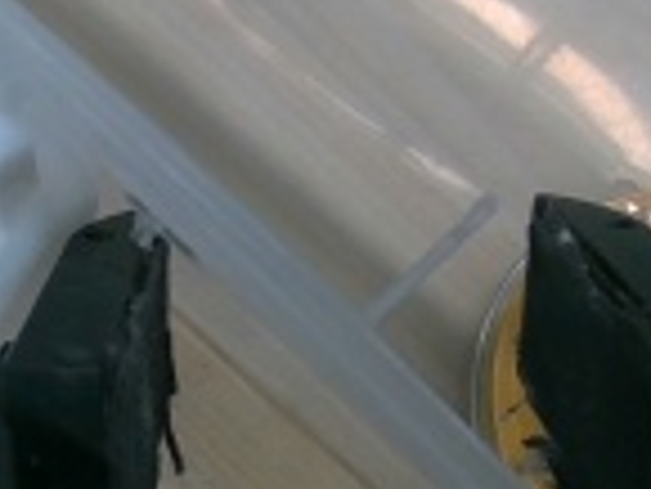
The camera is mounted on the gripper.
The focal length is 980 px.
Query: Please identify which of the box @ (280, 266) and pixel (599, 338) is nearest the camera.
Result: Pixel (599, 338)
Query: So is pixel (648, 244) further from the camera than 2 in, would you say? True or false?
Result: True
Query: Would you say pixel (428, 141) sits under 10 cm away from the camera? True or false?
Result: False
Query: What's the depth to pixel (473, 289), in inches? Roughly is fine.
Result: Around 7 in
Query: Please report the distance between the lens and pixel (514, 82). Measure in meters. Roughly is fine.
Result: Around 0.19 m
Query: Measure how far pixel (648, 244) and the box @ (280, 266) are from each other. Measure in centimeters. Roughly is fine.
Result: Around 9 cm
